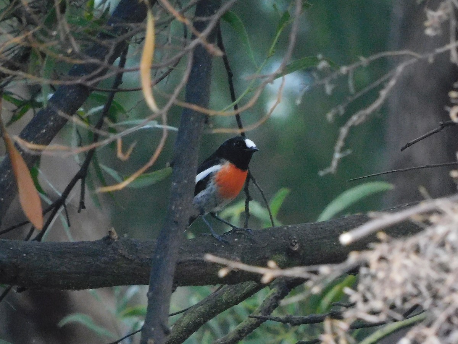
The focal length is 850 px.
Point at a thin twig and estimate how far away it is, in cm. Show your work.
Location: (87, 158)
Endpoints: (40, 240), (126, 50)
Apparent size = sqrt((126 - 40)**2 + (240 - 50)**2) = 209 px
Real size ~ 21.5 cm
Distance = focal length * real size / apparent size = 850 * 21.5 / 209 = 87.4 cm
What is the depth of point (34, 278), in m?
0.777
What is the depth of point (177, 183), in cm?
71.5
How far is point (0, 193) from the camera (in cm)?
82.6
